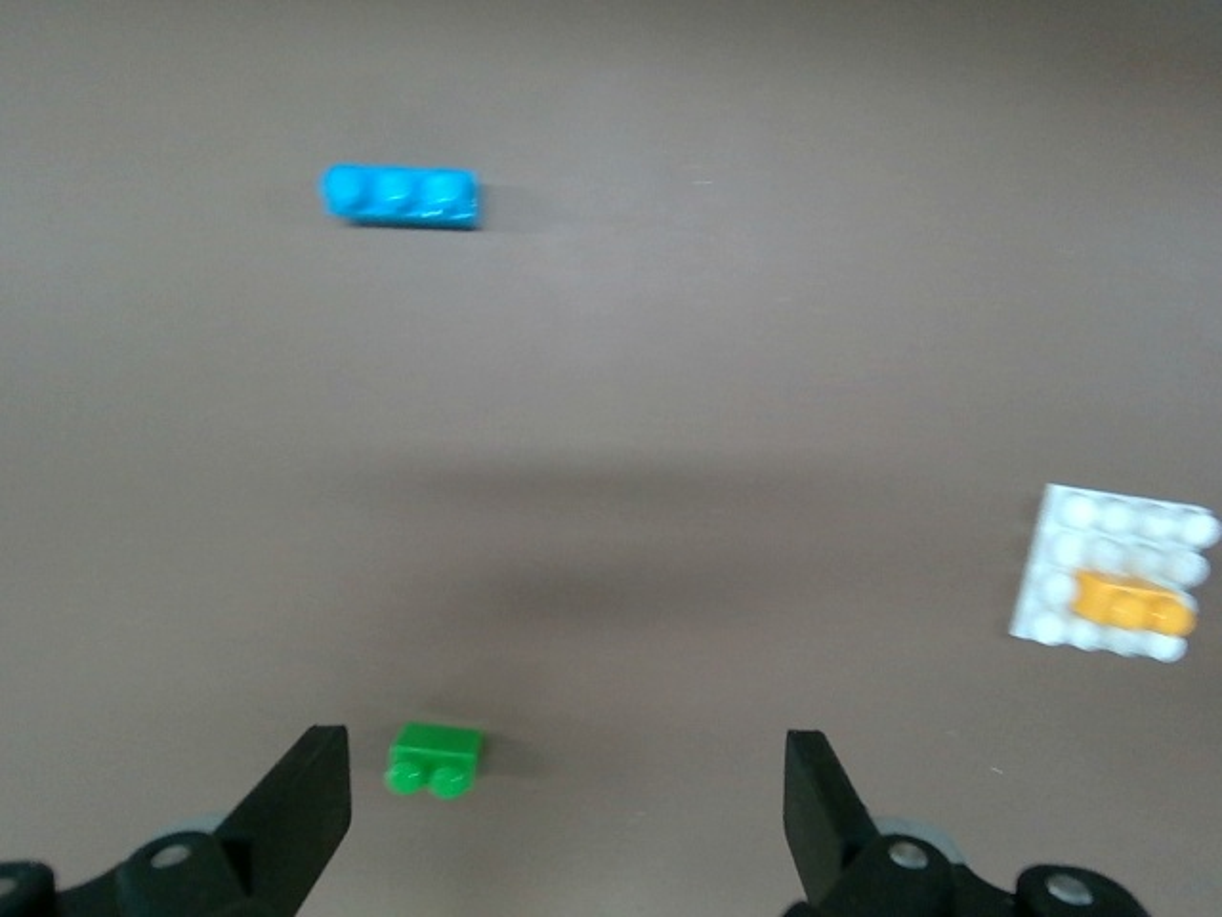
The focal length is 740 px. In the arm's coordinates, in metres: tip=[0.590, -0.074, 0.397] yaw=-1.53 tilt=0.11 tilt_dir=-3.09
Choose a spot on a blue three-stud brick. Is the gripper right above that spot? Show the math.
Blue three-stud brick: at (375, 195)
Going straight down, the gripper lands at: (602, 445)
Error right in the picture ≈ -0.147 m
Error up in the picture ≈ 0.178 m
Picture right, in the arm's axes = (cos(yaw), sin(yaw)) = (cos(-1.53), sin(-1.53)) = (0.041, -0.999)
Picture up, in the arm's axes = (-sin(yaw), cos(yaw)) = (0.999, 0.041)
Move = error right × picture right + error up × picture up = -0.147 × (0.041, -0.999) + 0.178 × (0.999, 0.041) = (0.172, 0.154) m
New position = tip + move = (0.590, -0.074) + (0.172, 0.154) = (0.762, 0.080) m
Length of the move = √(0.172² + 0.154²) = 0.231 m
Lined up (within 0.02 m)? 0.231 ≥ 0.02, so no
